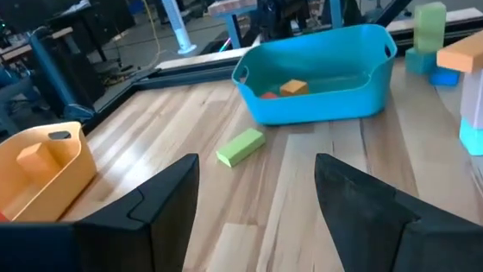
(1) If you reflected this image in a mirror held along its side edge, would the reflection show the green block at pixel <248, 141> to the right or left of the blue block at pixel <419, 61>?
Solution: Right.
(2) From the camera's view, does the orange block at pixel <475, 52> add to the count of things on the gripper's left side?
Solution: No.
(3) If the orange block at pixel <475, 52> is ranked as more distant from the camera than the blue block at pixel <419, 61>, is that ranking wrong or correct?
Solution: Wrong.
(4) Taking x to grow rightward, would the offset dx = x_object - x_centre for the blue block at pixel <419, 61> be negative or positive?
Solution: Positive.
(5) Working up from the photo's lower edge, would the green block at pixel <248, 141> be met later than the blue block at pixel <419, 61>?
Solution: No.
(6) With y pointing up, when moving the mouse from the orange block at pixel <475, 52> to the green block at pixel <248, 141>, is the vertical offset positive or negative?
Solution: Negative.
